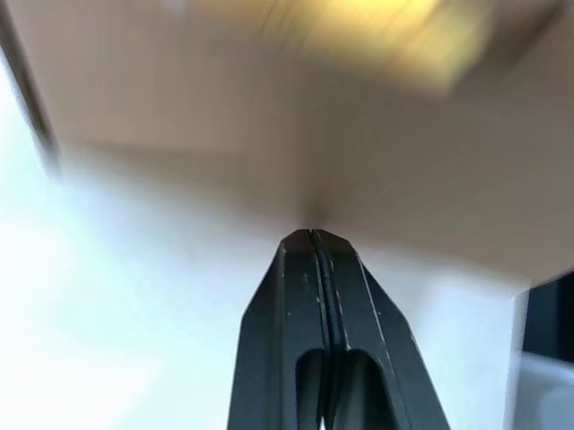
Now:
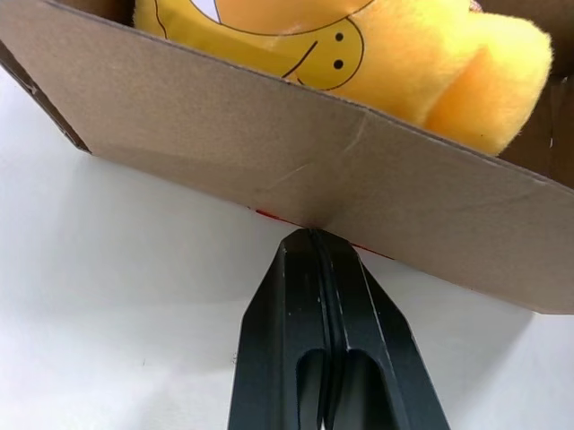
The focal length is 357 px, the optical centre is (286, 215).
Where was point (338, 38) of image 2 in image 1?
out of view
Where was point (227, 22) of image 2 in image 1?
out of view
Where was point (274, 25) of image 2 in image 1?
out of view
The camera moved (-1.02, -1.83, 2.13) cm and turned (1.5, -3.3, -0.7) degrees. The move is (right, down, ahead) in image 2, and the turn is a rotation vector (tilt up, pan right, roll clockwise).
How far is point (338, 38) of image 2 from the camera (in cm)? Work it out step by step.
In image 1: out of view, so can't triangulate
Depth ≈ 6.8 cm
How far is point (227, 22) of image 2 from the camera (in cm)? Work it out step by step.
In image 1: out of view, so can't triangulate
Depth ≈ 6.8 cm
